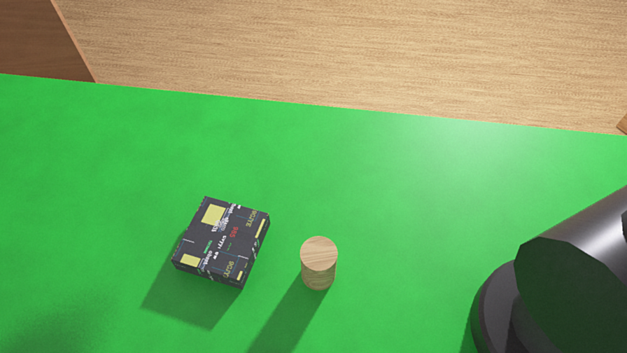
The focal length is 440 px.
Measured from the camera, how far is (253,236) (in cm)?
47.2

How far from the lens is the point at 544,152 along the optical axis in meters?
0.566

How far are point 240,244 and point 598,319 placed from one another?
12.56 inches

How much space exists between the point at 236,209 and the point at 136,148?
18.1 centimetres

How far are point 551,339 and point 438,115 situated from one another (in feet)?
4.984

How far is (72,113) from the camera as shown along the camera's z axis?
1.994 ft

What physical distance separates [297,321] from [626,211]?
0.977 feet

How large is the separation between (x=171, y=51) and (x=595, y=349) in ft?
6.612

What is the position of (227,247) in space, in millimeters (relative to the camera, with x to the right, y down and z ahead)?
(-91, 75, 464)

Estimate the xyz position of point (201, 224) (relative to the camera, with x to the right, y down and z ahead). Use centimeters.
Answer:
(-12.2, 5.2, 48.0)

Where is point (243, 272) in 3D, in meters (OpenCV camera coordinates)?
(-0.071, 0.098, 0.451)

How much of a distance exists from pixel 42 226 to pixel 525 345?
0.523 meters

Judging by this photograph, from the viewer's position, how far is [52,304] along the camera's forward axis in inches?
17.98

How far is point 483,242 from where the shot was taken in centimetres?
49.4

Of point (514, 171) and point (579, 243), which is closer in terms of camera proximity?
point (579, 243)

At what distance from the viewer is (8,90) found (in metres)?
0.634

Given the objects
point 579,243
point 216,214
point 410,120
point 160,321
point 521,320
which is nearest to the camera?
point 579,243

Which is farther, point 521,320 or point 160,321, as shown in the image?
point 160,321

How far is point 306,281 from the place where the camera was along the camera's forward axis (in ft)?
1.500

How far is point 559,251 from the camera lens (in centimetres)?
28.4

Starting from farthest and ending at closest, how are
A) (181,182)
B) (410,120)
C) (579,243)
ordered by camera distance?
(410,120)
(181,182)
(579,243)

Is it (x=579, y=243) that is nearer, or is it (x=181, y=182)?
(x=579, y=243)

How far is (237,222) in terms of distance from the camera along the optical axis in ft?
1.579
